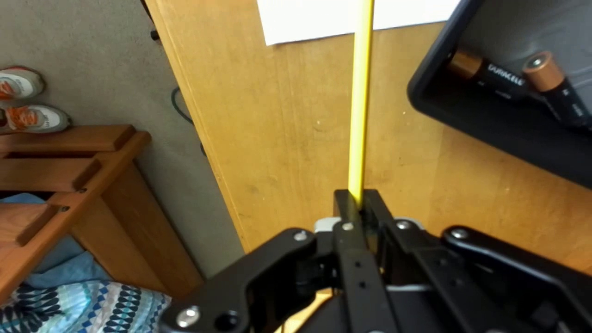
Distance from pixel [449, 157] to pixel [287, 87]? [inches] 5.0in
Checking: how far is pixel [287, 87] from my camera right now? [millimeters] 230mm
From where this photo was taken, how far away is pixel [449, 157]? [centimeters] 24.6cm
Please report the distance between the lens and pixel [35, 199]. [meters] 1.064m
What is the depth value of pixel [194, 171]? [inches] 56.0in
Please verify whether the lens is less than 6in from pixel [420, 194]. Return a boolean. False
